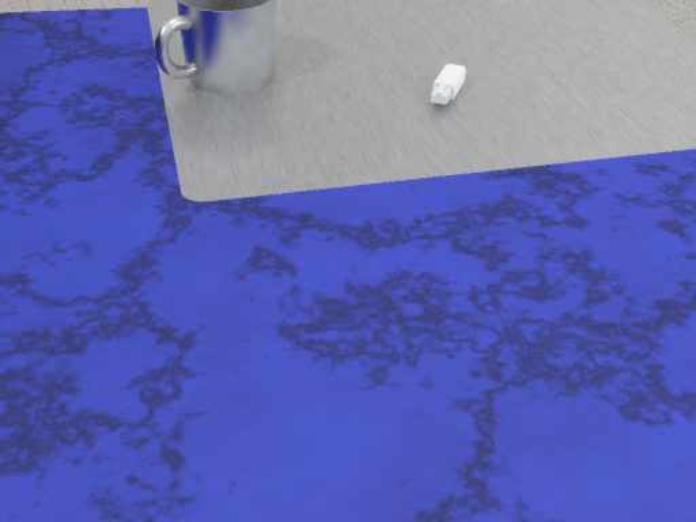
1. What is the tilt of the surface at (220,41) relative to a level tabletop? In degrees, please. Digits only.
88
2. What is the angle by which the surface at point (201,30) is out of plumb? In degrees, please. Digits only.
2
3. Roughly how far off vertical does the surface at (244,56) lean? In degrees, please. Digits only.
4
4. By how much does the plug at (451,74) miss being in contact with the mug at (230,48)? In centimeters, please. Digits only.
12.3
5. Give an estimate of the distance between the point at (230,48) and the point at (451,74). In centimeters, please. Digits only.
16.5
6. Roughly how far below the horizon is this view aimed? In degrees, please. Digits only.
34
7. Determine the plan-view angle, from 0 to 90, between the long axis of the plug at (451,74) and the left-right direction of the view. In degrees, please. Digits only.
71
